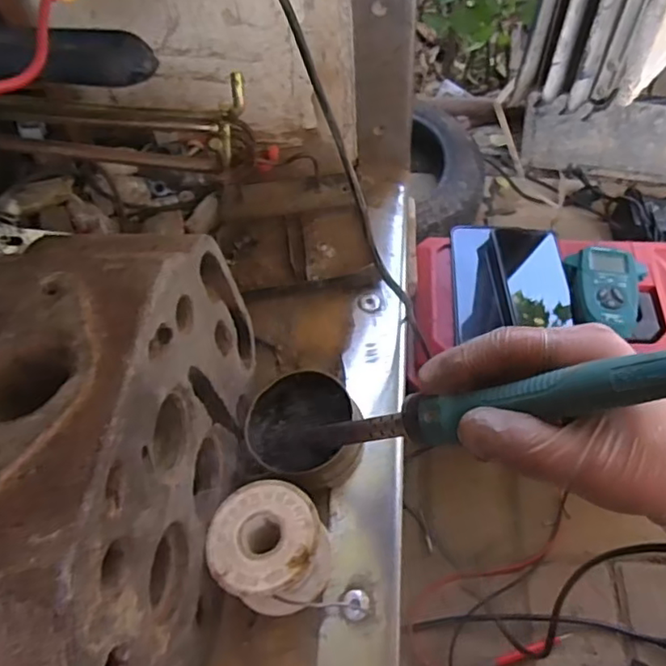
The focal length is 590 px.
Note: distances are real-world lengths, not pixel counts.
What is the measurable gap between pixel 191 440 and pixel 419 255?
1.306ft

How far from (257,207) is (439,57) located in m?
0.780

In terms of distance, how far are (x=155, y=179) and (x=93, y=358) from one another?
0.270m

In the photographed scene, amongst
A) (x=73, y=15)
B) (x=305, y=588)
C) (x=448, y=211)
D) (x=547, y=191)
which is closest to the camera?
(x=305, y=588)

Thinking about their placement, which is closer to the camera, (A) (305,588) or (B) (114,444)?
(B) (114,444)

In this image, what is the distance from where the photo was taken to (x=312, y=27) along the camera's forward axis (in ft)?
1.313

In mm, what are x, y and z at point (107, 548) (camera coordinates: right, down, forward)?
(-74, 72, 209)

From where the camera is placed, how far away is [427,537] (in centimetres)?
63.1

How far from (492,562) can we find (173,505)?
1.514ft

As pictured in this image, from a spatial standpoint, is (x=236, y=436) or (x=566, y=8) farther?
(x=566, y=8)

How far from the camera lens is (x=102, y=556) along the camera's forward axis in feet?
0.674

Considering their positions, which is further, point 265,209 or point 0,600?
point 265,209

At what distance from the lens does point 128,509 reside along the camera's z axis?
0.734ft

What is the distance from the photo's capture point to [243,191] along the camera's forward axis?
0.451m

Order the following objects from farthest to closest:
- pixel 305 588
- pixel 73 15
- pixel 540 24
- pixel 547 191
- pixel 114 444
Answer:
pixel 547 191 → pixel 540 24 → pixel 73 15 → pixel 305 588 → pixel 114 444

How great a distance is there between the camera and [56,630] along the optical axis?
7.47 inches

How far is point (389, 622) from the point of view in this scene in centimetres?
32.4

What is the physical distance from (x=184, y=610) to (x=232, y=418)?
10.0cm

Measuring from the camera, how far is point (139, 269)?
0.250m

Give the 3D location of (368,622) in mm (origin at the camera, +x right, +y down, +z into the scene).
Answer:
(20, 155, 315)

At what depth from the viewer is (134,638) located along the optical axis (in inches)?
8.91

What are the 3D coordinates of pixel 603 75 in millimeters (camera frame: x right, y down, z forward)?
(232, -221, 477)

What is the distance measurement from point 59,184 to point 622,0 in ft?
1.417
